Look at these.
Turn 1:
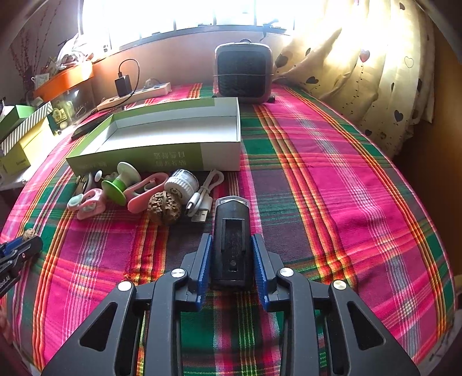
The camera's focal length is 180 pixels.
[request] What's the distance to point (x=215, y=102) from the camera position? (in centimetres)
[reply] Roughly 26.1 cm.
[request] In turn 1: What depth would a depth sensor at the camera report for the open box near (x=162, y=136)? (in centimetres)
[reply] 24.4 cm, roughly.
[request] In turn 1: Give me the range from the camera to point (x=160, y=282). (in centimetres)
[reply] Close to 6.7 cm.
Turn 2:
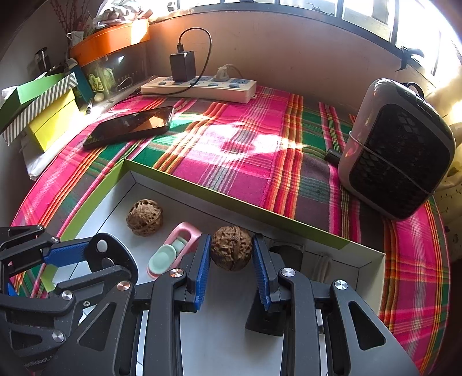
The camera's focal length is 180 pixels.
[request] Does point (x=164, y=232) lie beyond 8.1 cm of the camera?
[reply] Yes
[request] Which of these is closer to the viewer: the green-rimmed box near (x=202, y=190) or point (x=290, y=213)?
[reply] Pretty sure it's the green-rimmed box near (x=202, y=190).
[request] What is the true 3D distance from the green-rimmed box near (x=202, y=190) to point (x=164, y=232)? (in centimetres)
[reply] It's about 5.1 cm.
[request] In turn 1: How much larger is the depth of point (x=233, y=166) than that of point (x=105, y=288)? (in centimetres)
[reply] It's 8.1 cm deeper.
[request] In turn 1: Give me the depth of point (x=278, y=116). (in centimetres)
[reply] Depth: 28.9 cm.
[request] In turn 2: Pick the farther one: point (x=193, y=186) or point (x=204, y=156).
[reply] Point (x=204, y=156) is the farther one.
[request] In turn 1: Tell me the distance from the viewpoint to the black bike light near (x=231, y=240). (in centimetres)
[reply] Roughly 10.7 cm from the viewpoint.
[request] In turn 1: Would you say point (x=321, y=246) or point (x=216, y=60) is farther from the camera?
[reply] Point (x=216, y=60) is further.
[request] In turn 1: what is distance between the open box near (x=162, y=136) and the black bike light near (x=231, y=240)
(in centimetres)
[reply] 20.6 cm
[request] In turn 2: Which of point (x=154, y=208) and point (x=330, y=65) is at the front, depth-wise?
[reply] Point (x=154, y=208), I think.
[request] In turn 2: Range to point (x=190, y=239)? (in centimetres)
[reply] Around 11.7 cm.
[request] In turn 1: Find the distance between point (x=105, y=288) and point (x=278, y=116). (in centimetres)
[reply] approx 33.9 cm
